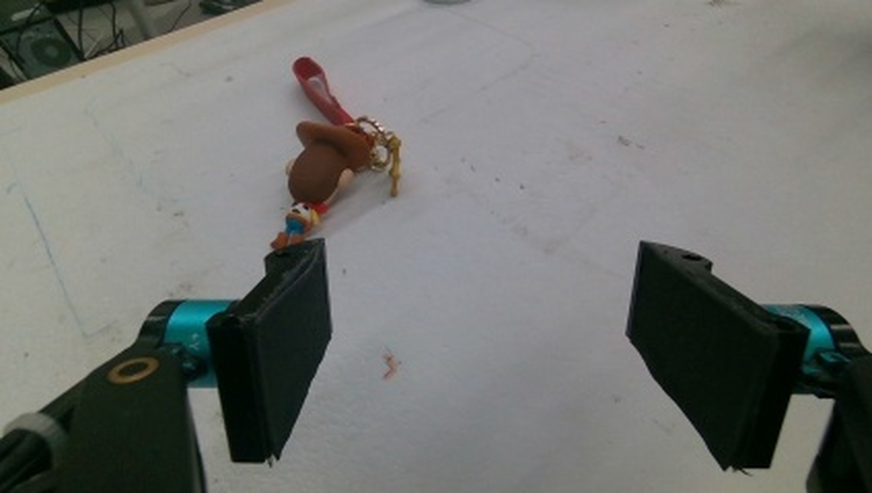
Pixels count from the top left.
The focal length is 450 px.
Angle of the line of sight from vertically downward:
40 deg
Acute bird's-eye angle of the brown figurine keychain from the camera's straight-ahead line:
4 deg
